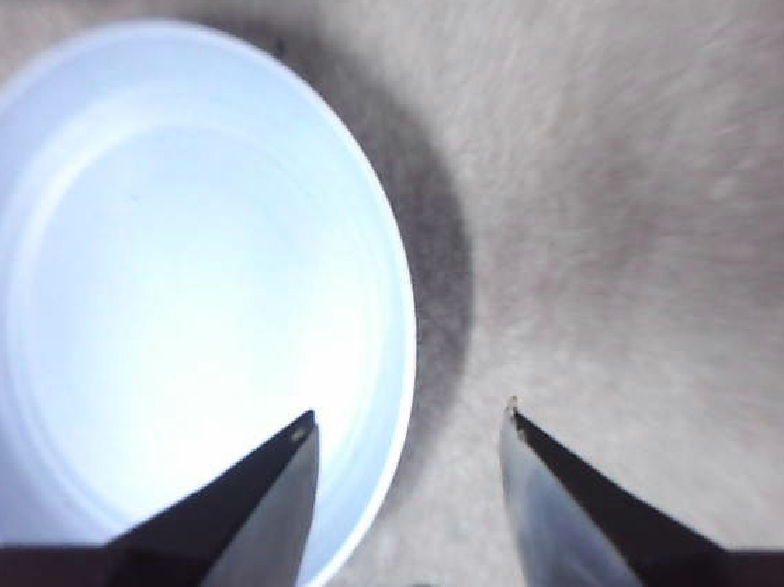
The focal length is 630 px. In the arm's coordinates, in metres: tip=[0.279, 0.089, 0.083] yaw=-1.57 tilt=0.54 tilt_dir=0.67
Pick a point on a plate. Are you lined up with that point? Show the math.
Plate: at (183, 274)
Going straight down, the gripper lands at: (500, 412)
Gap right in the picture ≈ -0.117 m
Gap up in the picture ≈ 0.044 m
Picture right, in the arm's axes = (cos(yaw), sin(yaw)) = (cos(-1.57), sin(-1.57)) = (0.001, -1.000)
Picture up, in the arm's axes = (-sin(yaw), cos(yaw)) = (1.000, 0.001)
Move = gap right × picture right + gap up × picture up = -0.117 × (0.001, -1.000) + 0.044 × (1.000, 0.001) = (0.044, 0.117) m
New position = tip + move = (0.279, 0.089) + (0.044, 0.117) = (0.323, 0.206) m
Distance to move = √(0.044² + 0.117²) = 0.125 m
Lined up (within 0.02 m)? 0.125 ≥ 0.02, so no
